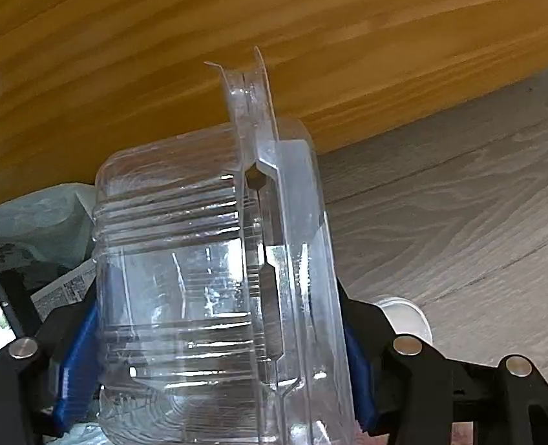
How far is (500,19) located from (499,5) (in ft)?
0.073

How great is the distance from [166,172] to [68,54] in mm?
83

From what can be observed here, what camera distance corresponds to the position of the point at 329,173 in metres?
0.446

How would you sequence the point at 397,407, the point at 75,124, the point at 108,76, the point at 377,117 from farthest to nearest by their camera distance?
1. the point at 377,117
2. the point at 75,124
3. the point at 108,76
4. the point at 397,407

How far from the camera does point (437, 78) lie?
0.972 feet

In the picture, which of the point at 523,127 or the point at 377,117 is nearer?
the point at 377,117

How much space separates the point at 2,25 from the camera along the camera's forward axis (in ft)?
0.351

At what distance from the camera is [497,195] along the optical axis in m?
0.437

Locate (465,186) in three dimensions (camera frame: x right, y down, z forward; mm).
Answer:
(232, -36, 439)

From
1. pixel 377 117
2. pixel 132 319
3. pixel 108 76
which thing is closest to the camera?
pixel 132 319

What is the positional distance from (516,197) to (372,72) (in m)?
0.312

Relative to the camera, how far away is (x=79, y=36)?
0.132 metres

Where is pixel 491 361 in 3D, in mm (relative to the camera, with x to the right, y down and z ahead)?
(262, 171, 404)

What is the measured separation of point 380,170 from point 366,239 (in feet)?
0.265

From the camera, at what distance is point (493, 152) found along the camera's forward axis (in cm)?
44.5

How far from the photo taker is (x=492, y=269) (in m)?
0.423

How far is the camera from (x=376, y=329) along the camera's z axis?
3.76 inches

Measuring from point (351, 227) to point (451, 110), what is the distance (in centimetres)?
19.6

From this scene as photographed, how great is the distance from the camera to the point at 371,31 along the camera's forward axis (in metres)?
0.200

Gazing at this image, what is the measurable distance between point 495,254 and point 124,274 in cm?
44.6

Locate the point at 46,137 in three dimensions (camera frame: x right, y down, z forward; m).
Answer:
(-0.126, -0.045, 0.193)

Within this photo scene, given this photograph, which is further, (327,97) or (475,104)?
(475,104)

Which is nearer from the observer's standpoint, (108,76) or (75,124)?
(108,76)
